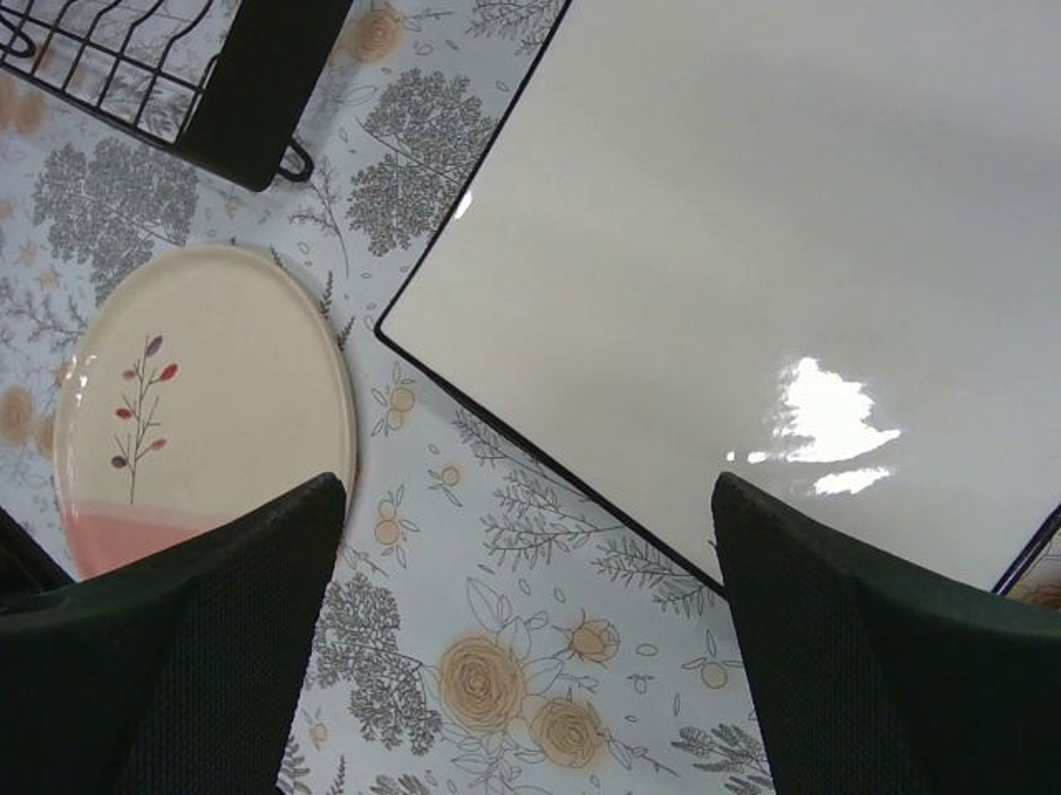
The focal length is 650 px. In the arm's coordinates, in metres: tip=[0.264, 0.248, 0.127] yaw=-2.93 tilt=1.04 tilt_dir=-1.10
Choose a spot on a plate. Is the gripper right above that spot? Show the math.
Plate: at (208, 401)
Spot straight below the gripper: (615, 485)
Gap right in the image ≈ -0.226 m
Gap up in the image ≈ 0.040 m
Image right, in the arm's axes = (cos(yaw), sin(yaw)) = (cos(-2.93), sin(-2.93)) = (-0.978, -0.210)
Image up, in the arm's axes = (-sin(yaw), cos(yaw)) = (0.210, -0.978)
Move = gap right × image right + gap up × image up = -0.226 × (-0.978, -0.210) + 0.040 × (0.210, -0.978) = (0.229, 0.008) m
New position = tip + move = (0.264, 0.248) + (0.229, 0.008) = (0.493, 0.256) m
Distance to move = √(0.229² + 0.008²) = 0.229 m
Lined up (within 0.02 m)? 0.229 ≥ 0.02, so no
